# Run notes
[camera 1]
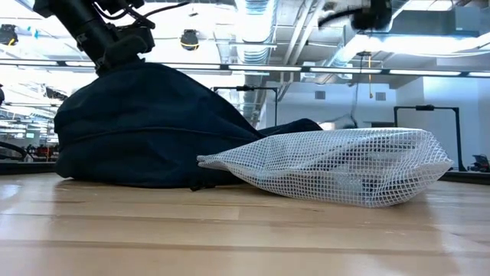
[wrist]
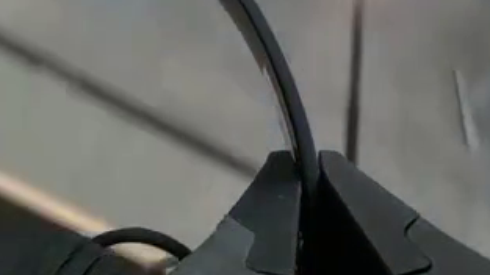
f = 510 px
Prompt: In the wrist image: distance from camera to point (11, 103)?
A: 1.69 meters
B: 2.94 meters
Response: A

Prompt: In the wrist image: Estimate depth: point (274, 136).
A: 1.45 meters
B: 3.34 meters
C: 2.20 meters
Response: C

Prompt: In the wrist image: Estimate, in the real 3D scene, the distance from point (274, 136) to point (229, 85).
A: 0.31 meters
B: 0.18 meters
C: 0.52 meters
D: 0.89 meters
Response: A

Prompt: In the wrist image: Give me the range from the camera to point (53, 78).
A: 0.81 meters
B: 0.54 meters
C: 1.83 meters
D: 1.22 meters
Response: C

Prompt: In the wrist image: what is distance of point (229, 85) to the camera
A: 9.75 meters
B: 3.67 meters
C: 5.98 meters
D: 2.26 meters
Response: D

